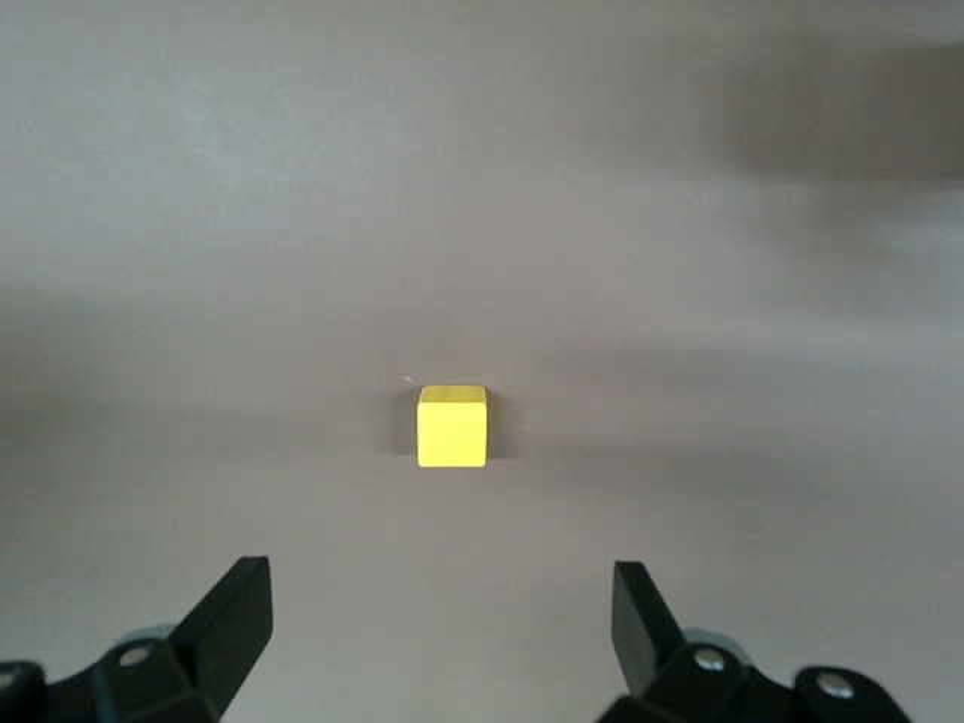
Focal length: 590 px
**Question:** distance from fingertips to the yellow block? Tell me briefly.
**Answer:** The distance separating the yellow block from the fingertips is 257 mm.

